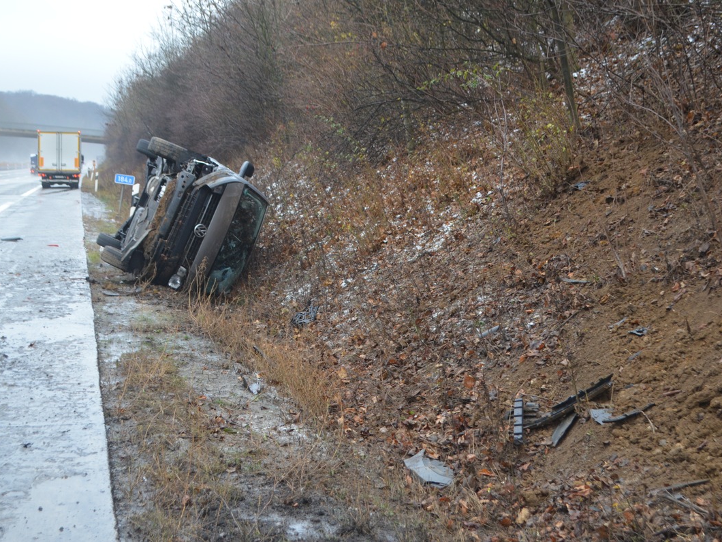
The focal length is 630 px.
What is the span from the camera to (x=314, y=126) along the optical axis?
17699mm

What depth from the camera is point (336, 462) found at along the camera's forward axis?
4975 millimetres

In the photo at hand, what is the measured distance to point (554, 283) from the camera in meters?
6.57

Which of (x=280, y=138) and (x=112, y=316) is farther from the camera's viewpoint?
(x=280, y=138)

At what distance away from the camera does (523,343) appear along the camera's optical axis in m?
6.04

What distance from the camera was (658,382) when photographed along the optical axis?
464 cm

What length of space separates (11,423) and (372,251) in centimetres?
646

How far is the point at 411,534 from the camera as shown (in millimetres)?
3945

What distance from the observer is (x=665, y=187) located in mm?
6699

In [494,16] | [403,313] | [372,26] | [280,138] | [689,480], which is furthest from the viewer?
[280,138]

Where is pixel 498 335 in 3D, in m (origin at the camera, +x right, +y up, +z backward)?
(1.39, -0.65, -6.38)

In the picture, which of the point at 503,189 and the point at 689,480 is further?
the point at 503,189

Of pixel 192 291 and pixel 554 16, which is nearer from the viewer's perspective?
pixel 554 16

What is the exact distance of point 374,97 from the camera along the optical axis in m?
14.0

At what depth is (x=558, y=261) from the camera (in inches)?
272

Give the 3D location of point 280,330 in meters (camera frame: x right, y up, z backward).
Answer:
(-1.17, -0.86, -9.24)

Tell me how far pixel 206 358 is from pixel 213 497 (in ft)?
11.2

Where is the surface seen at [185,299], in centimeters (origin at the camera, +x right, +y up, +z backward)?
(-291, -48, -1056)

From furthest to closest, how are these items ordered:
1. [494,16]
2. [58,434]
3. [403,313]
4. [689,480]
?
[494,16] → [403,313] → [58,434] → [689,480]

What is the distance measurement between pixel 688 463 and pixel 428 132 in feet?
33.1

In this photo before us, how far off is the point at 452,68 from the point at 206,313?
20.0ft

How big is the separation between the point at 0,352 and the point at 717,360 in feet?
21.7

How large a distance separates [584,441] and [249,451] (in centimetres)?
252
